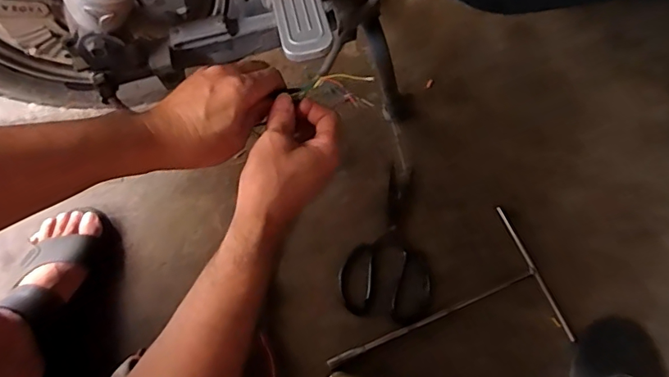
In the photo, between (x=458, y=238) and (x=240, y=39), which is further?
(x=458, y=238)

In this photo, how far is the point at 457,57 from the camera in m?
0.76

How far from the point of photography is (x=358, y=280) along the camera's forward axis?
0.63m

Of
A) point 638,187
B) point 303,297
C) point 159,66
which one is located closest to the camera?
point 159,66

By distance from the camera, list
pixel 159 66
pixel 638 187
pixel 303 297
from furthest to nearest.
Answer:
pixel 638 187, pixel 303 297, pixel 159 66

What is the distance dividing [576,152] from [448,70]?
0.23 metres

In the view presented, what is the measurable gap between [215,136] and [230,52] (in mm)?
133

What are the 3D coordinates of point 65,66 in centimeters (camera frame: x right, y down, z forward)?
(-32.1, -14.5, 56.0)

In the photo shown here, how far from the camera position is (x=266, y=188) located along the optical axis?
0.35 meters

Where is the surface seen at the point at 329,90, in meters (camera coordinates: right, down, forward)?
(-0.007, -0.151, 0.724)

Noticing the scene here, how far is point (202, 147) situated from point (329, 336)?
1.087 feet

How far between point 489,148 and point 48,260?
622 millimetres

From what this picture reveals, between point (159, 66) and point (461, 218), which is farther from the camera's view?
point (461, 218)

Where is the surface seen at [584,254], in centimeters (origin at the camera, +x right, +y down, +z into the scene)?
(34.4, 9.1, 64.8)

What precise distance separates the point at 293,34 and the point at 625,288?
0.57m

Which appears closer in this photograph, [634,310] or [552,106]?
[634,310]

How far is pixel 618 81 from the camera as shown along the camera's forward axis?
73.2 centimetres

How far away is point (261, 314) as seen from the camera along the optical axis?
1.999 feet

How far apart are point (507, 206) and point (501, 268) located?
0.288 feet

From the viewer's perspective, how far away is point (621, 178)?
26.84 inches

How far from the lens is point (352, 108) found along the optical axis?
717 mm

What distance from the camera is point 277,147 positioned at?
364 millimetres

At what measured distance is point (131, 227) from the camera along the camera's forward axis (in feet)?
2.17
